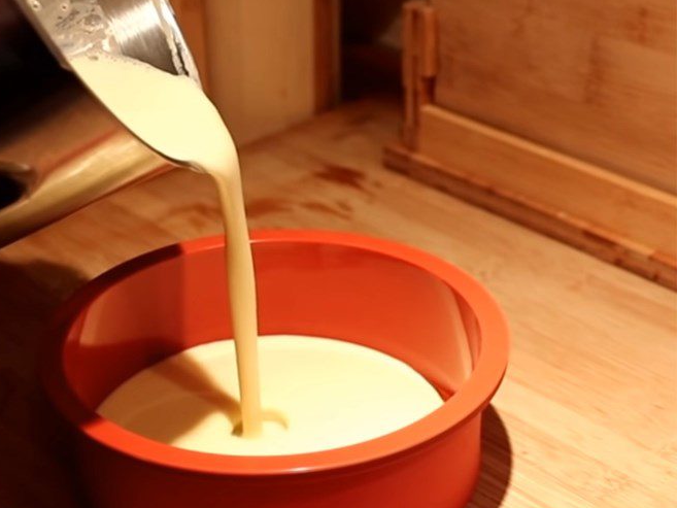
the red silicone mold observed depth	84.8 centimetres
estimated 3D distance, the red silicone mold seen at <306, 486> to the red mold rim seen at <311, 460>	1.3 centimetres
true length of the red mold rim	19.6 centimetres
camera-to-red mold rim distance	84.2 centimetres
